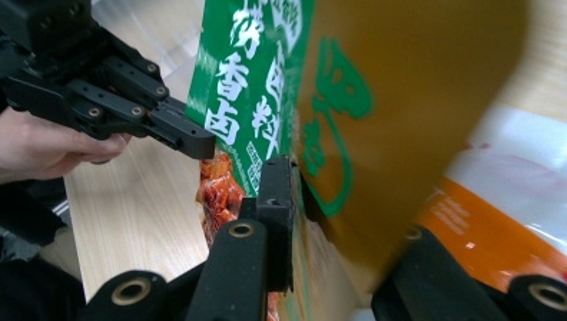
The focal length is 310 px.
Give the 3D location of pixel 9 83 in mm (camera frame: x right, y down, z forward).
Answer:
(-155, -43, 171)

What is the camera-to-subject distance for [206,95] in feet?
0.588

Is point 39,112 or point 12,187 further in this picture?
point 12,187

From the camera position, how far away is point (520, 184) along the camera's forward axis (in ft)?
0.664

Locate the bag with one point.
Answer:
(372, 92)

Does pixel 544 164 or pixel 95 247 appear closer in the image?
pixel 544 164

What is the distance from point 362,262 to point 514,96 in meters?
0.239

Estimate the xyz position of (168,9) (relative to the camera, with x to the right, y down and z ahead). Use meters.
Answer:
(-0.143, -0.188, 0.379)

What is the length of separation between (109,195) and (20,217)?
311 mm

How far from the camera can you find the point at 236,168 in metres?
0.169

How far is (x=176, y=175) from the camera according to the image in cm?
29.5

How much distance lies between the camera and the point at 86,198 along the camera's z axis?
0.316 metres

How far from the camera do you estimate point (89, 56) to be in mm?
195

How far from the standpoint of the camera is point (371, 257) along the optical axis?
0.064m

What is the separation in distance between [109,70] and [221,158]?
98mm

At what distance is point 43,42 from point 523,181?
307mm

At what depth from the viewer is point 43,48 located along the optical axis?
0.586 ft

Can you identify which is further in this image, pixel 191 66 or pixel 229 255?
pixel 191 66
